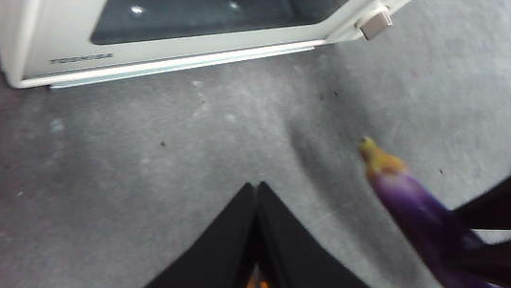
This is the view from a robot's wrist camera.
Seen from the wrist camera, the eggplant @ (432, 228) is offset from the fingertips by 11.5 centimetres right.
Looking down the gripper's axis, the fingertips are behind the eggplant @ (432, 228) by 13.1 centimetres.
